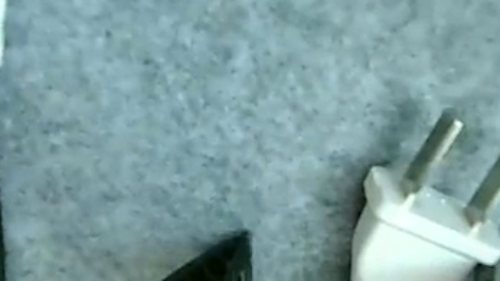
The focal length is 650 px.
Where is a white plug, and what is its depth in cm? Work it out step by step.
Location: (422, 241)
Opposite edges: (355, 233), (473, 266)
Span in pixels = √((473 − 355)² + (266 − 233)²) = 123 px
Physical span ≈ 2.1 cm
Distance from the camera = focal length × physical span / span in pixels = 650 × 2.1 / 123 = 11.1 cm
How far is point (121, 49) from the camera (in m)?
0.10
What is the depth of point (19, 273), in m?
0.12
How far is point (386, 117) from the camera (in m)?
0.11
